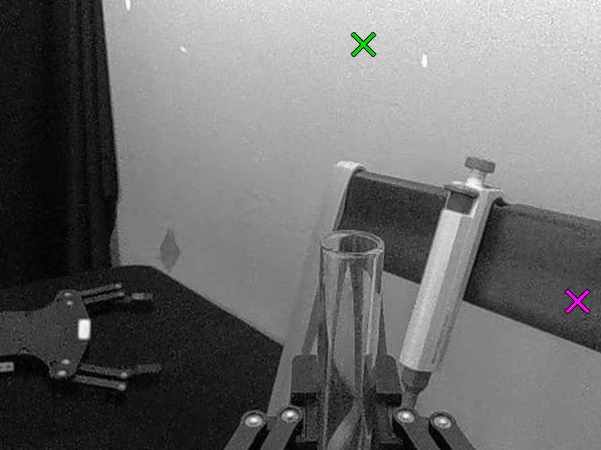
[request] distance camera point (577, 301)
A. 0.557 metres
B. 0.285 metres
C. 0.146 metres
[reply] B. 0.285 metres
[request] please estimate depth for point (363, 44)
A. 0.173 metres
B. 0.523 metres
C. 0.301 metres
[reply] B. 0.523 metres
